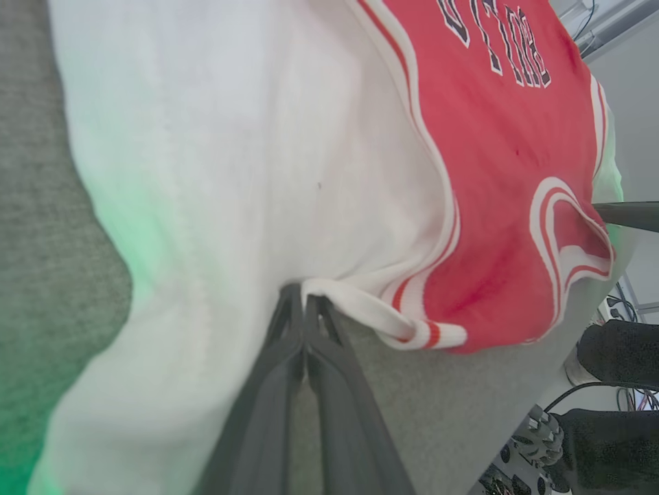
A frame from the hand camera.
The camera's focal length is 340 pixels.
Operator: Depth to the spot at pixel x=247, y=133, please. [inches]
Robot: 3.4in.
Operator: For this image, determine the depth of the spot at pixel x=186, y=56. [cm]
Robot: 7.7cm.
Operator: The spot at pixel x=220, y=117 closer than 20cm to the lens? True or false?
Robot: True.
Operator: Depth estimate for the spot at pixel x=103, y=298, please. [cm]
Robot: 6.3cm.
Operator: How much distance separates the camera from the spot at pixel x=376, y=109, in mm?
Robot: 123mm.
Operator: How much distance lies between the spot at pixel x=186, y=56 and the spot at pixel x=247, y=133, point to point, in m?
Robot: 0.022m.
